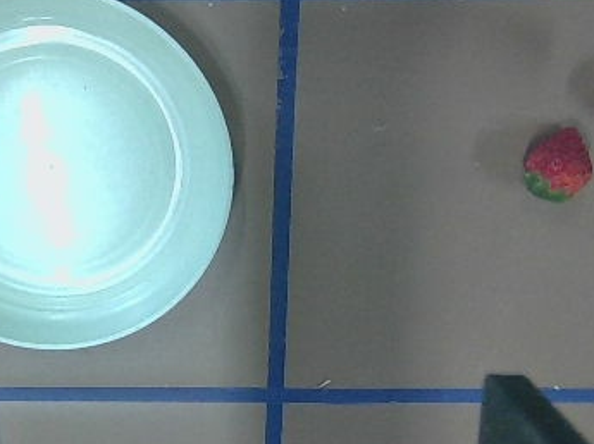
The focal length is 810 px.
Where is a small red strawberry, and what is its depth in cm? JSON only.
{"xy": [556, 162], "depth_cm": 41.1}
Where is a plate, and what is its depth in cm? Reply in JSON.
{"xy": [45, 166], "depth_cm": 43.6}
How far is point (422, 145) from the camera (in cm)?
43.5
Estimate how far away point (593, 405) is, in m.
0.481
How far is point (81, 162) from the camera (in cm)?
43.5
